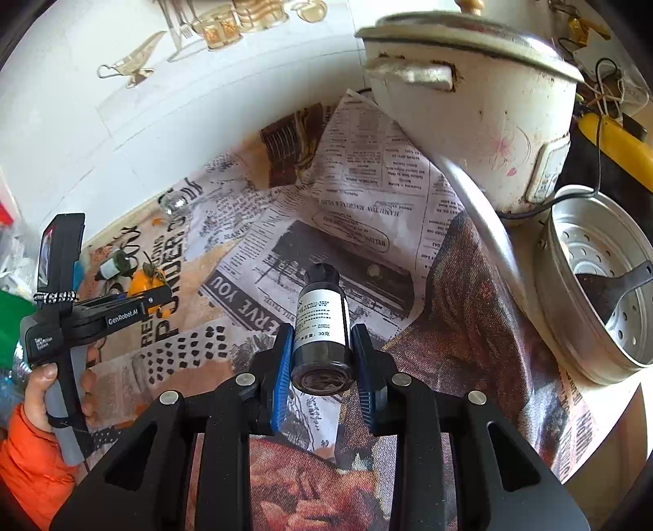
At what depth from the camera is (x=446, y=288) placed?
6.74 inches

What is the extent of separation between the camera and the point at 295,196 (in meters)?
0.333

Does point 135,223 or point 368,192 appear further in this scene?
point 135,223

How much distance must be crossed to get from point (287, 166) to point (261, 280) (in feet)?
0.702

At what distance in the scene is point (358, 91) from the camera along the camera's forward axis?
240mm

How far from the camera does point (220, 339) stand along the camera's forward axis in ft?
0.751

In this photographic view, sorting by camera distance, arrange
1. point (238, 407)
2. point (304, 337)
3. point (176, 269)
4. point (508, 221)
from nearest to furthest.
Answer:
point (238, 407), point (304, 337), point (508, 221), point (176, 269)

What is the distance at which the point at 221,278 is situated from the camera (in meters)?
0.276

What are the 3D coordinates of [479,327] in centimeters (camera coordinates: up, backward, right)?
(-4.2, -15.2, 11.8)

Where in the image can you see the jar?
(174, 204)

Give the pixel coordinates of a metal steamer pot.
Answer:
[566,316]

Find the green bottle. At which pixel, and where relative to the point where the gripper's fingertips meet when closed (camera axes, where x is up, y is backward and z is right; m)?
[115,263], offset (0.046, -0.177, -0.332)

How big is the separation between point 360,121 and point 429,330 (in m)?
0.214

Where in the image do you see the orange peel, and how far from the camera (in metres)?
(140, 282), 0.214 metres

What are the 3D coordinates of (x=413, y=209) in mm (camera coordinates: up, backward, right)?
(50, -195, 79)

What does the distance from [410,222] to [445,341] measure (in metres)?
0.103

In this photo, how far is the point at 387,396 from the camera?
0.227 ft

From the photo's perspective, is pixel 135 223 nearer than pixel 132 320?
No

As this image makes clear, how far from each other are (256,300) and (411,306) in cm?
15.0

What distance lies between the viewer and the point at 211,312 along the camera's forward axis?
251 mm

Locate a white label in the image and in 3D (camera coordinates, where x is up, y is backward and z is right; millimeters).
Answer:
(323, 323), at (-23, -103, 2)

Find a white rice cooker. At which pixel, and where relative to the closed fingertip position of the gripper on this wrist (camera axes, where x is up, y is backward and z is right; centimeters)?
(477, 105), offset (15.6, 0.4, 11.5)

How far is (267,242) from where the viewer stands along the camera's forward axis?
0.964 ft
